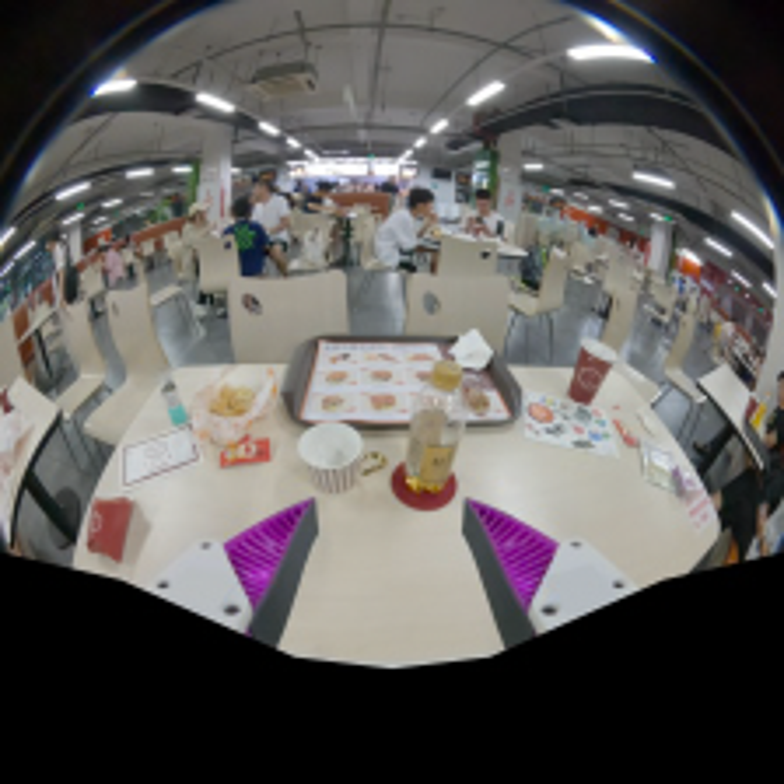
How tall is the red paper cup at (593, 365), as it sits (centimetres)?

12.3 cm

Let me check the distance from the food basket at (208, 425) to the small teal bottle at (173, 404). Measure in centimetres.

11.0 cm

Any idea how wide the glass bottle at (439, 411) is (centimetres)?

5.7 cm

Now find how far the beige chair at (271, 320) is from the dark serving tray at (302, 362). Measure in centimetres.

30.2 cm

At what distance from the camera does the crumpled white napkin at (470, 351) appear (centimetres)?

64.7 cm

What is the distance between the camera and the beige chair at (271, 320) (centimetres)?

79.6 cm

